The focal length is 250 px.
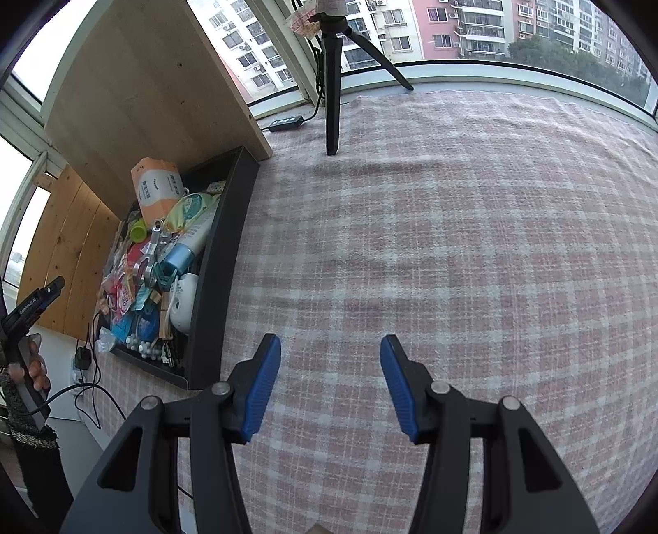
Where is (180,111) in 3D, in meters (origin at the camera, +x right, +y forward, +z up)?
(-0.223, 0.269, 0.244)

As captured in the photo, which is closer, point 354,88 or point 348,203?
point 348,203

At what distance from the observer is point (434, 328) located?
0.661ft

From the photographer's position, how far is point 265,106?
399 millimetres

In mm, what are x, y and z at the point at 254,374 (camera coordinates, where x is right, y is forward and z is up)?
(-28, 86, -37)

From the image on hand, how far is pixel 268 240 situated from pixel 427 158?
21.4 centimetres

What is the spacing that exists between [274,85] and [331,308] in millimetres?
429

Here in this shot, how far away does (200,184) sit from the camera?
0.37m

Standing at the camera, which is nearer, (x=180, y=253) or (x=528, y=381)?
(x=528, y=381)

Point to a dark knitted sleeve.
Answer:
(25,431)

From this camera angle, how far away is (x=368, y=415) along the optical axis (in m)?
0.19

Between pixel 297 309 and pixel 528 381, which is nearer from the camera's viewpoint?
pixel 528 381

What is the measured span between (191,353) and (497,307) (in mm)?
294

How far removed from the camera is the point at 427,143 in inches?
10.66

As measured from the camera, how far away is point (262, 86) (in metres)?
0.38

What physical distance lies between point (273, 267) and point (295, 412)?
0.16 metres

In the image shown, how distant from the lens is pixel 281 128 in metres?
0.37

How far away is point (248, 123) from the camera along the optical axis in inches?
11.90
